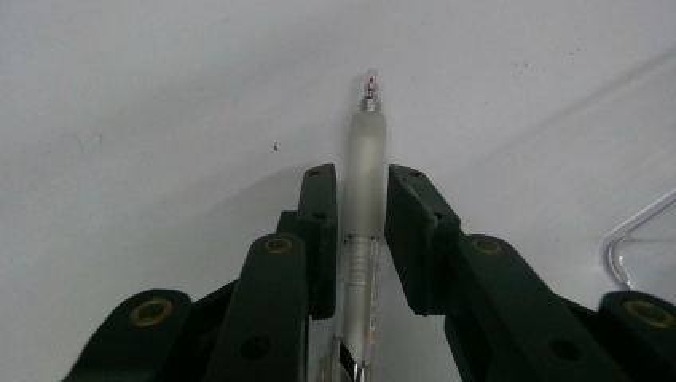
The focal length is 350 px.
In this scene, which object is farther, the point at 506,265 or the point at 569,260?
the point at 569,260

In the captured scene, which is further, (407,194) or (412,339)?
(412,339)

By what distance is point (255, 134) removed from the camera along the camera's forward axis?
11.5 centimetres

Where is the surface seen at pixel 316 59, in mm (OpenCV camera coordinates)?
(-7, -46, 119)

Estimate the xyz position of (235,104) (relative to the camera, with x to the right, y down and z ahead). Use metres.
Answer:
(-0.035, -0.029, 0.116)

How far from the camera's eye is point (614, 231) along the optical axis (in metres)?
0.12

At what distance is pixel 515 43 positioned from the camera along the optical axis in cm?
12.2

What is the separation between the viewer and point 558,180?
0.12 m

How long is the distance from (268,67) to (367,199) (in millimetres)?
59

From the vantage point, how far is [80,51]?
0.12 metres

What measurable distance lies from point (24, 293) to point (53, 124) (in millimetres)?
54

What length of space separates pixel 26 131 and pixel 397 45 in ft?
0.42

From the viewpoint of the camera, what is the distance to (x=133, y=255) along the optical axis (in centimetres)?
10.8

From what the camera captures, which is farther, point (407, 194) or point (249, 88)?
point (249, 88)

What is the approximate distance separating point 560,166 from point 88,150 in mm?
158

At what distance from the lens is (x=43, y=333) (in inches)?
4.06

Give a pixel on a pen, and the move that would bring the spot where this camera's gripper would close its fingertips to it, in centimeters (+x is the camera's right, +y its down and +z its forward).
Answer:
(367, 191), offset (-0.2, -0.2, -1.5)

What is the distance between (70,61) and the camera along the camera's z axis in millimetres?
116
